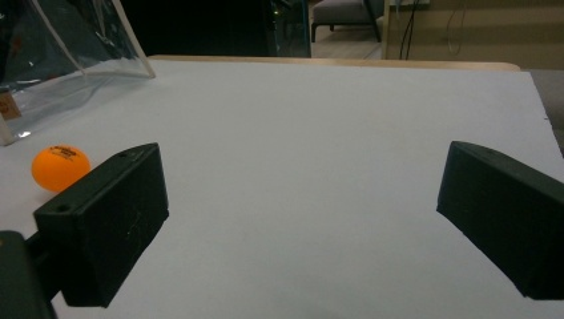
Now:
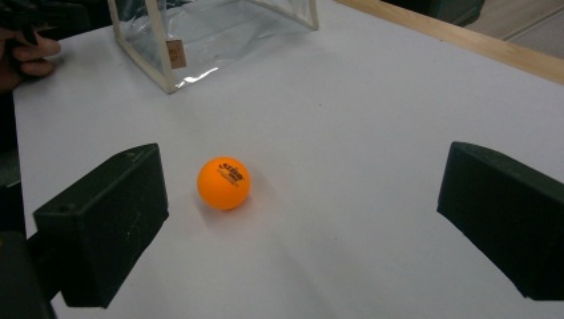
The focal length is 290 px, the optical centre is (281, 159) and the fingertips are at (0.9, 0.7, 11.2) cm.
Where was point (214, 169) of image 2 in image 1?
[45, 152]
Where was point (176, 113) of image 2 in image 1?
[14, 155]
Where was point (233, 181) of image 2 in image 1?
[66, 156]
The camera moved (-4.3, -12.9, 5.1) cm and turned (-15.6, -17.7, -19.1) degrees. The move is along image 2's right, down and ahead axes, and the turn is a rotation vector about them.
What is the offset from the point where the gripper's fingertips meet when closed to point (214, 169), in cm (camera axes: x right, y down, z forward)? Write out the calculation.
Match in image 1: (45, 152)
Lens distortion: small
Corrected for the turn = (45, 152) rotated by (15.6, 17.7, 19.1) degrees = (180, 23)
Parallax in y = 23 − 169 = -146 px
Pixels from centre = 23 − 159 = -136 px
Depth = (focal length × move down − pixels from centre × move ahead) / parallax = (290 × (-12.9) − (-136) × 5.1) / (-146) = (-3741 − (-693.6)) / (-146) = -3047.4 / (-146) = 20.9 cm
Right of the camera = (x − centre x) × depth / focal length = (214 − 281) × 20.9 / 290 = -4.8 cm
Down from the camera = (y − centre y) × depth / focal length = (169 − 159) × 20.9 / 290 = 0.7 cm
From the fingertips = (right, down, depth) − fingertips = (-4.8, 0.7, 20.9) − (0.9, 0.7, 11.2) = (-5.7, 0.0, 9.7) cm
Between the fingers? no
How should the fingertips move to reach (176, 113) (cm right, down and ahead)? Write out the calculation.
Match in image 1: (14, 155)
Lens distortion: small
Corrected for the turn = (14, 155) rotated by (15.6, 17.7, 19.1) degrees = (158, 19)
Parallax in y = 19 − 113 = -94 px
Pixels from centre = 19 − 159 = -140 px
Depth = (focal length × move down − pixels from centre × move ahead) / parallax = (290 × (-12.9) − (-140) × 5.1) / (-94) = (-3741 − (-714)) / (-94) = -3027 / (-94) = 32.2 cm
Right of the camera = (x − centre x) × depth / focal length = (176 − 281) × 32.2 / 290 = -11.7 cm
Down from the camera = (y − centre y) × depth / focal length = (113 − 159) × 32.2 / 290 = -5.1 cm
From the fingertips = (right, down, depth) − fingertips = (-11.7, -5.1, 32.2) − (0.9, 0.7, 11.2) = (-12.6, -5.8, 21.0) cm
Between the fingers? no
